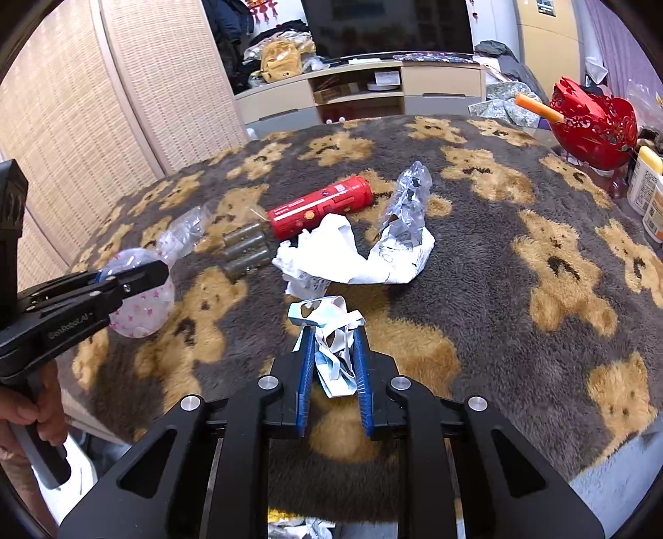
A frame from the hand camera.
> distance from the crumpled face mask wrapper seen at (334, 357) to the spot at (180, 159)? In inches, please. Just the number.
35.2
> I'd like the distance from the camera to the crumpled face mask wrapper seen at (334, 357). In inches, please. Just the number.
4.5
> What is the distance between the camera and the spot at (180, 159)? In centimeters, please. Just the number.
70.4
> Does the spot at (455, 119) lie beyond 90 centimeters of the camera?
no
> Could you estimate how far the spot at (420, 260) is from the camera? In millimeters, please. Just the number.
164
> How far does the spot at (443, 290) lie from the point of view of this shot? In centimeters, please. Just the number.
15.4
